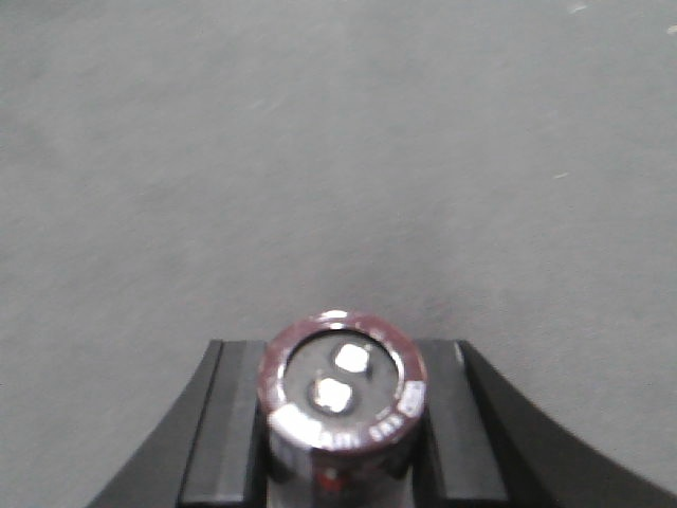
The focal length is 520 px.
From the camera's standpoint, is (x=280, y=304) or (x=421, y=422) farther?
(x=280, y=304)

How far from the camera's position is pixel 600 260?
15.21 inches

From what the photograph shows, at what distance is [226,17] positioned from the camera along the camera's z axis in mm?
570

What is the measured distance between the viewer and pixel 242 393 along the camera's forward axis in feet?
0.31

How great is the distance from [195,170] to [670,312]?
37.3 centimetres

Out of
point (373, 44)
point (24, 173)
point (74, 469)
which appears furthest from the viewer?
point (373, 44)

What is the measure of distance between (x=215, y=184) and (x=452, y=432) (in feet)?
1.23

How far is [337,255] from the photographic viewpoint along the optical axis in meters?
0.39

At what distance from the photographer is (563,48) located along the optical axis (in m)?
0.54

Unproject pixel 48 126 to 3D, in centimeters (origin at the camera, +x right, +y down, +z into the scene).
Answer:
(-25.9, -9.9, 47.4)

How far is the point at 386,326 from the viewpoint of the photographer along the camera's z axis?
9.6 cm

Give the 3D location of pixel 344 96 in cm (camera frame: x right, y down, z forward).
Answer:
(0.7, -13.2, 49.5)

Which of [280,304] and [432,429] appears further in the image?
[280,304]

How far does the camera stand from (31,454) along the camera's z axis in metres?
0.31

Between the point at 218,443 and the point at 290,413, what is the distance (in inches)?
0.47

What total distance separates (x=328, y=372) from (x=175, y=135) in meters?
0.42

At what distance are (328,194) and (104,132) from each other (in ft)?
0.70

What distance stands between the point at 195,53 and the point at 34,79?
0.15 meters

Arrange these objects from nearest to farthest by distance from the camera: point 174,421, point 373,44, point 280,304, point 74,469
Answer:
point 174,421, point 74,469, point 280,304, point 373,44

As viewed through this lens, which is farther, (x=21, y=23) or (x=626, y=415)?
(x=21, y=23)

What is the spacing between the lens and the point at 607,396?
1.081 ft

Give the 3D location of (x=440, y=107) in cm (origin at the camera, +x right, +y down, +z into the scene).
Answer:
(9.6, -12.0, 48.6)

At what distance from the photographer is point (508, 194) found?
42.5 cm
